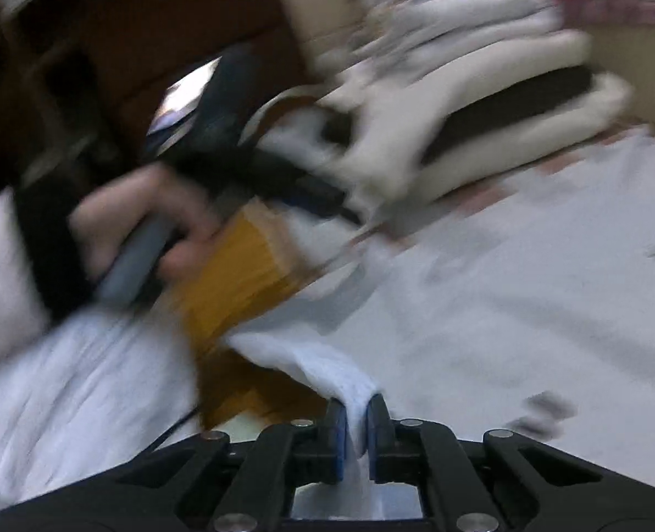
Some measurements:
Query: Estimate depth: the white T-shirt located at (553,273).
Result: 30.2 centimetres
Query: Depth estimate for point (439,93), please.
Result: 37.9 centimetres
Query: What's the spatial distance between point (439,93) and point (178,483)?
Result: 40.7 centimetres
Query: Determine whether point (460,0) or point (178,483) is closer to the camera.
Result: point (178,483)
Query: Point (269,484) vs point (551,308), which is nearer the lens?
Result: point (269,484)
